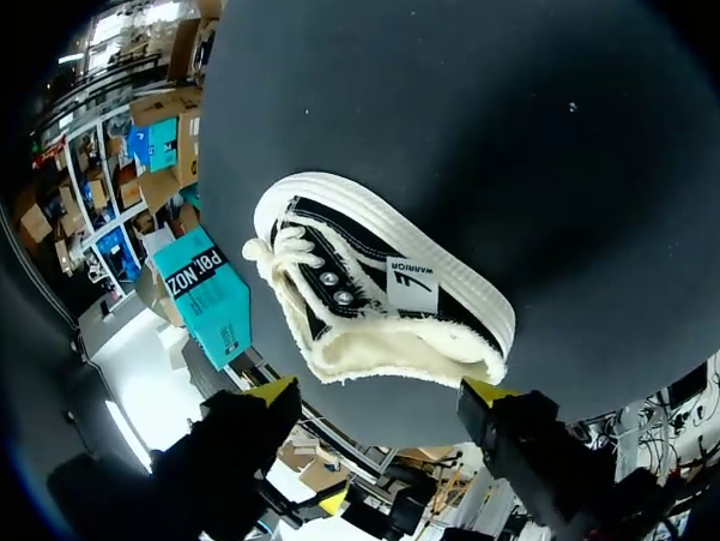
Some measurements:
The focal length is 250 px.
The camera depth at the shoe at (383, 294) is 152 millimetres.
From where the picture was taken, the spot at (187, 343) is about 2562 millimetres away.
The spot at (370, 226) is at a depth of 186 millimetres.
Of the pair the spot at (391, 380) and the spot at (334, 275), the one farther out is the spot at (391, 380).
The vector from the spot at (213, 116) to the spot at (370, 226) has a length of 333 millimetres.
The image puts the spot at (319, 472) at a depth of 1341 millimetres.
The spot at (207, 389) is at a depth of 2380 millimetres.
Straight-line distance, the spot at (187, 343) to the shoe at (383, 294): 3398 millimetres.
